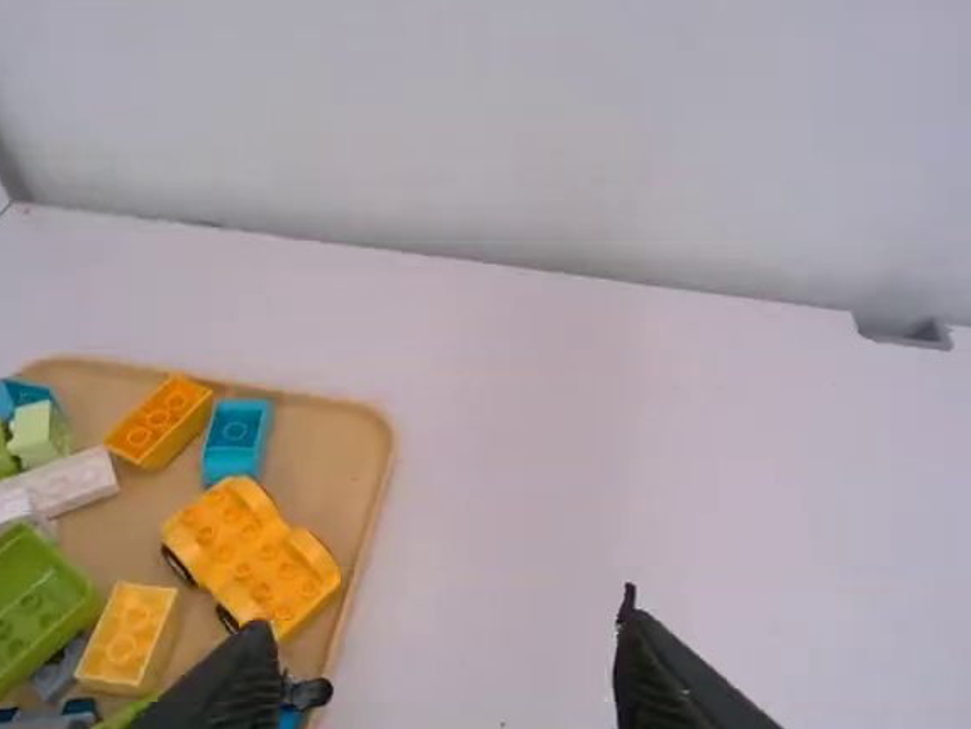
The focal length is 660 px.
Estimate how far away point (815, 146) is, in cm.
45.1
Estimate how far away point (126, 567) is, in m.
0.36
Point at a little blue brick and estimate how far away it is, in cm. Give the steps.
Position in the image: (236, 438)
Edges: (205, 438), (266, 448)
Size in pixels = √((266 - 205)² + (448 - 438)²) = 62 px
Actual size ≈ 3.8 cm
Depth = focal length × actual size / size in pixels = 660 × 3.8 / 62 = 40.5 cm
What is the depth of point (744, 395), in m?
0.46
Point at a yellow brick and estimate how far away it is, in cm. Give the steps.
Position in the image: (127, 639)
Edges: (97, 624), (170, 656)
Size in pixels = √((170 - 97)² + (656 - 624)²) = 80 px
Actual size ≈ 3.8 cm
Depth = focal length × actual size / size in pixels = 660 × 3.8 / 80 = 31.4 cm
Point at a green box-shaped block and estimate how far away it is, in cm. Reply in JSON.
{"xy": [0, 614], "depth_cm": 32.3}
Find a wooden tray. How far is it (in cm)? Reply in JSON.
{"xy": [346, 463], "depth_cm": 41.1}
